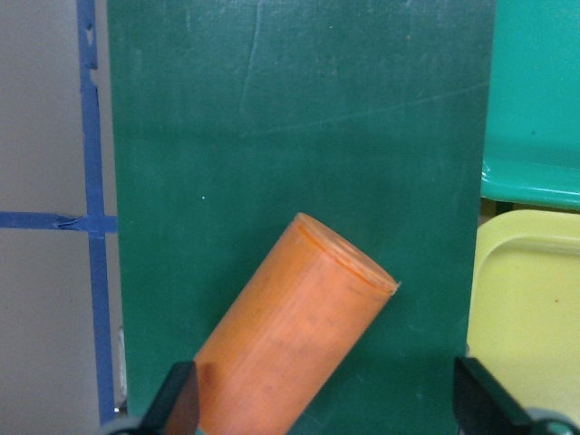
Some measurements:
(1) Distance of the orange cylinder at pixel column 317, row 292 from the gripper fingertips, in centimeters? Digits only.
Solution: 4.2
